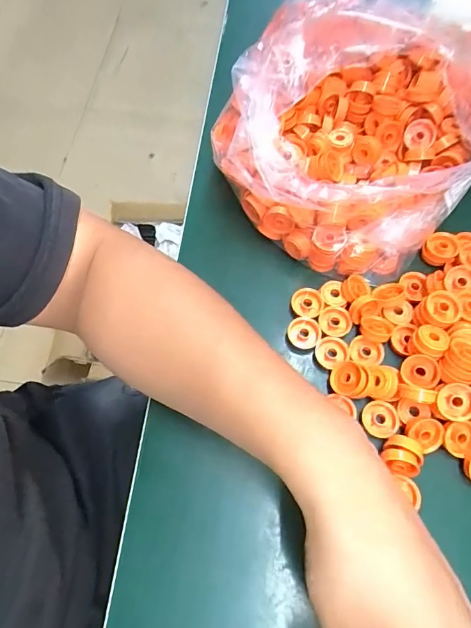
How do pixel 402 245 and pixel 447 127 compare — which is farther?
pixel 447 127

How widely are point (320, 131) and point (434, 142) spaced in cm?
9.7

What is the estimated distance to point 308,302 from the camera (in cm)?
33.6

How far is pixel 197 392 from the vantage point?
0.254 metres

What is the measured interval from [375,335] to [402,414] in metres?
0.061

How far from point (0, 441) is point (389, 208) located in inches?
12.47

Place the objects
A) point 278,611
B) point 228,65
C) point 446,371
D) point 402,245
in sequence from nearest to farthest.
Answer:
point 278,611
point 446,371
point 402,245
point 228,65

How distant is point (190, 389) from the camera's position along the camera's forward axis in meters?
0.258

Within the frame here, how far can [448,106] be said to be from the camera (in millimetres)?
362

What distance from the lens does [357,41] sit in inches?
13.85

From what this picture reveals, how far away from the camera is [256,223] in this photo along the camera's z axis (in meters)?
0.354

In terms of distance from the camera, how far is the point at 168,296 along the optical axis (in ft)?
0.880

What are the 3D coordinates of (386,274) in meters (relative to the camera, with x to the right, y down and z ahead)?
(0.129, -0.033, 0.353)

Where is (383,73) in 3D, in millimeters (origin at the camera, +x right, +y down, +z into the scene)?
(136, -221, 376)

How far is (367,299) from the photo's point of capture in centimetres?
32.3

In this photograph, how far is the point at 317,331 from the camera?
0.326m

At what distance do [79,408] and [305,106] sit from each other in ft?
1.257

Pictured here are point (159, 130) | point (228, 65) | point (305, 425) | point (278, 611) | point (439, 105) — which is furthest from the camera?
point (159, 130)

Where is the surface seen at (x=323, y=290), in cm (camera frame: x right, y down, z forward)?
(7.3, -2.0, 34.0)

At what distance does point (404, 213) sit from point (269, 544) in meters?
0.253

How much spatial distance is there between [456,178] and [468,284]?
0.087 meters

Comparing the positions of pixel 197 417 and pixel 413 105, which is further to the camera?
pixel 413 105

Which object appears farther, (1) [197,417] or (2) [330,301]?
(2) [330,301]
